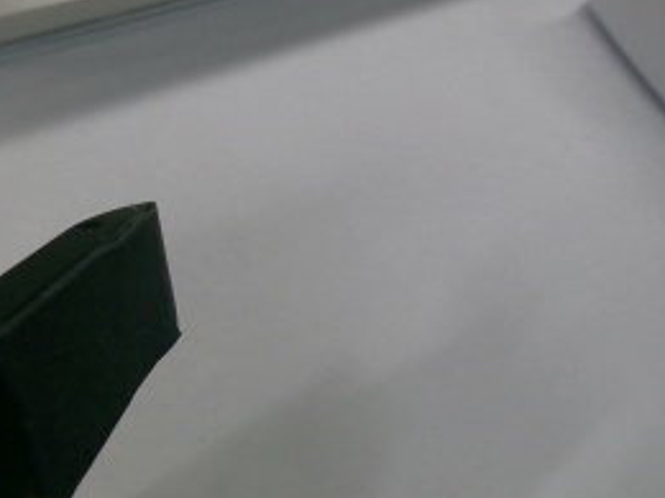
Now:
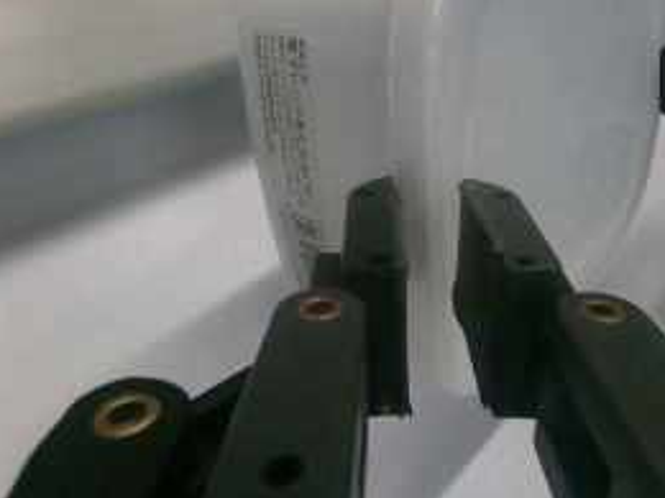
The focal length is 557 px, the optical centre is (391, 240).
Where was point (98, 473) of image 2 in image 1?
on the gripper
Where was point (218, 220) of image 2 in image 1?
[445, 36]
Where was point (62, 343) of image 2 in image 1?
[340, 102]
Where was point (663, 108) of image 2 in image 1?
moved
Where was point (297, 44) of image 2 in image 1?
out of view
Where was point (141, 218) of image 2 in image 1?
[385, 31]
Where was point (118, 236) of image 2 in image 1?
[370, 42]
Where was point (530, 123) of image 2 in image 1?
out of view
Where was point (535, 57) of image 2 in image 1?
out of view
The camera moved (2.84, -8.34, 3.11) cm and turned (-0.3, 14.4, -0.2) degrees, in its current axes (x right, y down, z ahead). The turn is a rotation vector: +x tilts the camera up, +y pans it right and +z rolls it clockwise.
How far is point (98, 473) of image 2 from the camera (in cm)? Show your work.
Match in image 1: it moves with the camera, so can't triangulate
Estimated depth: about 5.3 cm
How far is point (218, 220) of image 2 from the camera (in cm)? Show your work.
Match in image 1: (445, 36)
Lens distortion: small
With the camera's turn undone = (445, 36) rotated by (0.3, -14.4, 0.2) degrees = (305, 31)
Parallax in y = 31 - 220 = -189 px
Pixels from centre = 31 - 240 = -209 px
Depth = (focal length * move down - pixels from centre * move ahead) / parallax = (557 * (-8.34) - (-209) * 3.11) / (-189) = (-4645.38 - (-649.99)) / (-189) = -3995.39 / (-189) = 21.1 cm
